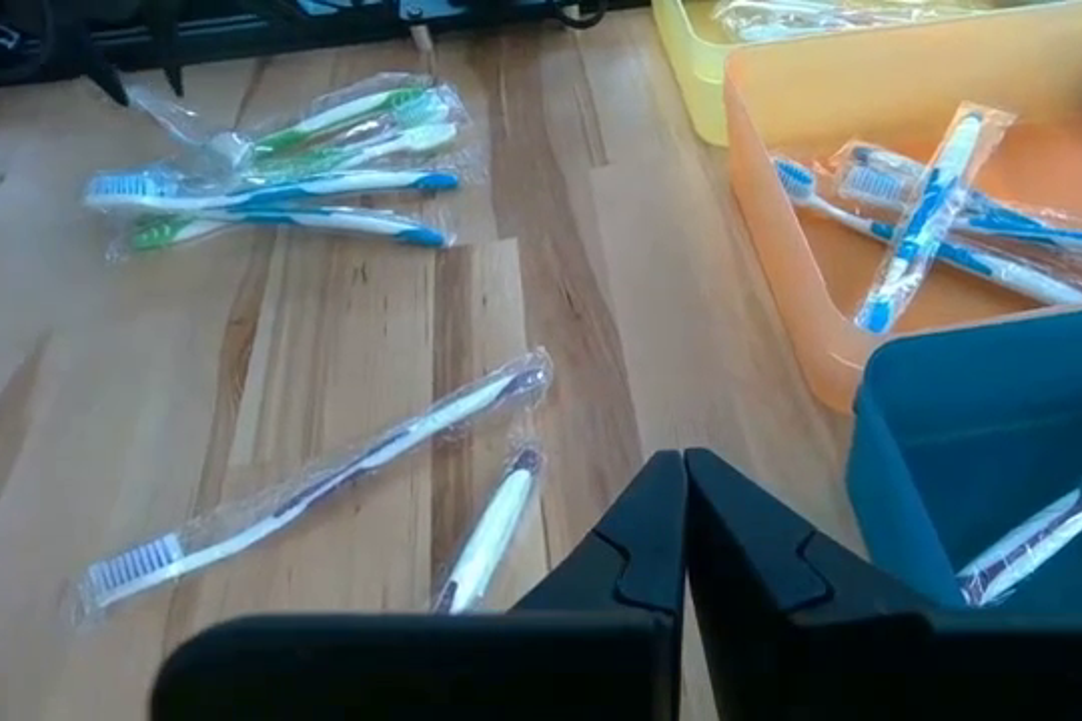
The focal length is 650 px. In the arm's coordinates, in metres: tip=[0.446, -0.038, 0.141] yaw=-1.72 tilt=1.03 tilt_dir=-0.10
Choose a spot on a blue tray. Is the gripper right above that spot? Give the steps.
Blue tray: pixel (1002, 407)
Going straight down, the gripper lands at: (692, 670)
Offset right in the image ~ 0.129 m
Offset up in the image ~ 0.092 m
Image right, in the arm's axes = (cos(yaw), sin(yaw)) = (cos(-1.72), sin(-1.72)) = (-0.149, -0.989)
Image up, in the arm's axes = (-sin(yaw), cos(yaw)) = (0.989, -0.149)
Move = offset right * image right + offset up * image up = 0.129 * (-0.149, -0.989) + 0.092 * (0.989, -0.149) = (0.072, -0.141) m
Goal = tip + move = (0.446, -0.038) + (0.072, -0.141) = (0.518, -0.179) m
Distance to move = sqrt(0.072**2 + (-0.141)**2) = 0.158 m
Lined up (within 0.02 m)? 0.158 >= 0.02, so no
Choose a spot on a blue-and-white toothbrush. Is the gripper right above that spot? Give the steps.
Blue-and-white toothbrush: pixel (143, 191)
Going straight down, the gripper lands at: (692, 670)
Offset right in the image ~ -0.280 m
Offset up in the image ~ 0.230 m
Image right, in the arm's axes = (cos(yaw), sin(yaw)) = (cos(-1.72), sin(-1.72)) = (-0.149, -0.989)
Image up, in the arm's axes = (-sin(yaw), cos(yaw)) = (0.989, -0.149)
Move = offset right * image right + offset up * image up = -0.280 * (-0.149, -0.989) + 0.230 * (0.989, -0.149) = (0.269, 0.243) m
Goal = tip + move = (0.446, -0.038) + (0.269, 0.243) = (0.715, 0.205) m
Distance to move = sqrt(0.269**2 + 0.243**2) = 0.363 m
Lined up (within 0.02 m)? 0.363 >= 0.02, so no
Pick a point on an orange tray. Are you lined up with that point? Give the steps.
Orange tray: pixel (872, 87)
Going straight down, the gripper lands at: (692, 670)
Offset right in the image ~ 0.112 m
Offset up in the image ~ 0.278 m
Image right, in the arm's axes = (cos(yaw), sin(yaw)) = (cos(-1.72), sin(-1.72)) = (-0.149, -0.989)
Image up, in the arm's axes = (-sin(yaw), cos(yaw)) = (0.989, -0.149)
Move = offset right * image right + offset up * image up = 0.112 * (-0.149, -0.989) + 0.278 * (0.989, -0.149) = (0.258, -0.152) m
Goal = tip + move = (0.446, -0.038) + (0.258, -0.152) = (0.704, -0.190) m
Distance to move = sqrt(0.258**2 + (-0.152)**2) = 0.299 m
Lined up (within 0.02 m)? 0.299 >= 0.02, so no
